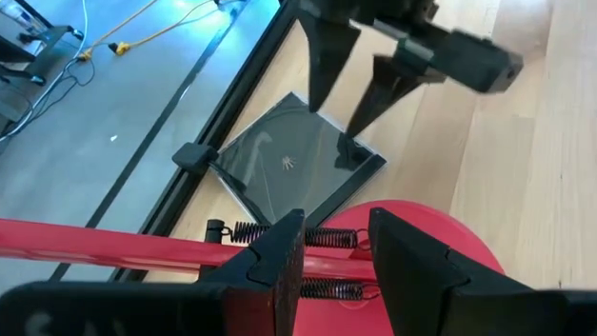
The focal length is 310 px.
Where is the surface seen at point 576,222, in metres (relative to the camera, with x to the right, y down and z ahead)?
(0.201, 0.039, 0.219)

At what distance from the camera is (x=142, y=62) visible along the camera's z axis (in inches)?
88.51

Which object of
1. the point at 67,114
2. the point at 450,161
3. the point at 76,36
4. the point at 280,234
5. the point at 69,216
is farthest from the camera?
the point at 76,36

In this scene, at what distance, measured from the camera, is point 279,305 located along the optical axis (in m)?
0.066

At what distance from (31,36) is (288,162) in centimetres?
341.2

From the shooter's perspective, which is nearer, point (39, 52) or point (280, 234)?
point (280, 234)

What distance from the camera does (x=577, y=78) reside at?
27.3 cm

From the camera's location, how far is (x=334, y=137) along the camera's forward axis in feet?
1.024

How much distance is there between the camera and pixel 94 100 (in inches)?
85.96

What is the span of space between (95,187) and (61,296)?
203.8 centimetres

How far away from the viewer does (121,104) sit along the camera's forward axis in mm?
2064

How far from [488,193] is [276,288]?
0.242 metres

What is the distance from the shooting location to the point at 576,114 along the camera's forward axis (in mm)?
257

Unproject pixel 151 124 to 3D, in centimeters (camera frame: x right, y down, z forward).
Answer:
(-89.0, -26.5, 187.0)

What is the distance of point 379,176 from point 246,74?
21.2 centimetres

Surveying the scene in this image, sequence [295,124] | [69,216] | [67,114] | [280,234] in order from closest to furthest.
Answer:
[280,234], [295,124], [69,216], [67,114]

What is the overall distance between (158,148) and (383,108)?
5.671 ft

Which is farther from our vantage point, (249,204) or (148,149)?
(148,149)

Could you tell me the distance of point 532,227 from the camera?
225 mm

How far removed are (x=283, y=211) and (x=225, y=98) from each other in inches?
6.41

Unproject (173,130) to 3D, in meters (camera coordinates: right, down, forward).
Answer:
(-0.722, -0.214, 1.785)

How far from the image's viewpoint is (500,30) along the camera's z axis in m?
0.323
